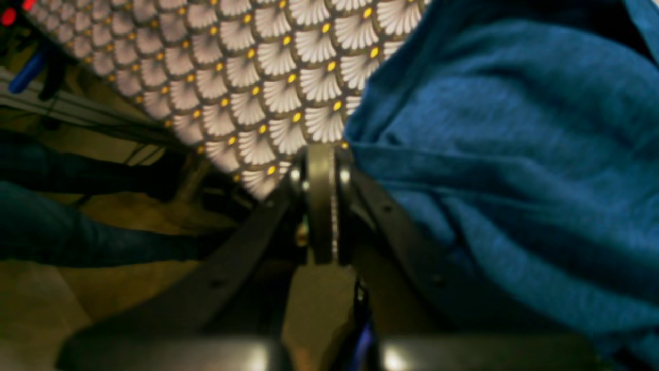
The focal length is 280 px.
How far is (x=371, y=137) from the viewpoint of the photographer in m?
0.157

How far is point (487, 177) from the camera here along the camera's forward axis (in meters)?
0.126

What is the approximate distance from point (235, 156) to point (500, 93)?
0.518 feet

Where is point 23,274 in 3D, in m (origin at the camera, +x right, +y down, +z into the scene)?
(-1.324, 0.382, 1.195)

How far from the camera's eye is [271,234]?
74mm

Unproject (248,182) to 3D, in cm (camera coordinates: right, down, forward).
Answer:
(-5.4, -0.2, 18.7)

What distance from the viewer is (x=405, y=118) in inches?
5.78

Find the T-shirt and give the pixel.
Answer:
(514, 154)

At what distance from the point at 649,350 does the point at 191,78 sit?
293mm

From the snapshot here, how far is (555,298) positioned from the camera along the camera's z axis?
4.59 inches

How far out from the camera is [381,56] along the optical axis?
0.560 feet

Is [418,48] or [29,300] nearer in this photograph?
[418,48]

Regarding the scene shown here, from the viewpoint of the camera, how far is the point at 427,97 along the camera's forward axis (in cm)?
14.4

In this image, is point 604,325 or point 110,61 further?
point 110,61

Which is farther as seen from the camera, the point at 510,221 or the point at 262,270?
the point at 510,221

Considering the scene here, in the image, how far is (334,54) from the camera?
0.588ft

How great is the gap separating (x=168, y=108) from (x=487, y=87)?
0.214 m

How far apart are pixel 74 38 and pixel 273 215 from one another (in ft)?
1.059
